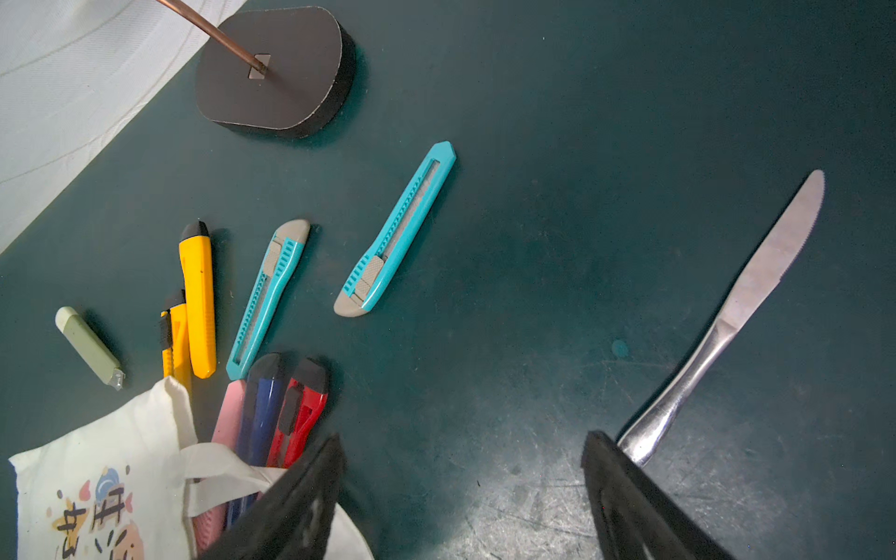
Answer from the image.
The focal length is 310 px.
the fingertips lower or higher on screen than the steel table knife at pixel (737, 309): Lower.
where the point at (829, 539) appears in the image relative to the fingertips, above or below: Below.
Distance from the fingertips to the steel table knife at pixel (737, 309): 19.0 cm.
